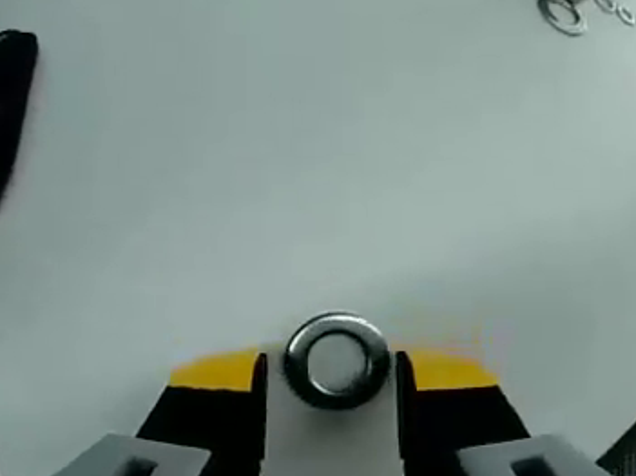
the steel washer at <337, 359> depth (from camera) (cm) = 13.3
depth of the white table at <321, 53> (cm) = 15.9
estimated 3D distance, the white table at <321, 53> to the steel washer at <337, 359> (cm) = 13.0
the spot at pixel <558, 377> camera range (cm) = 12.9
the spot at pixel <48, 397> z-depth (cm) = 12.7
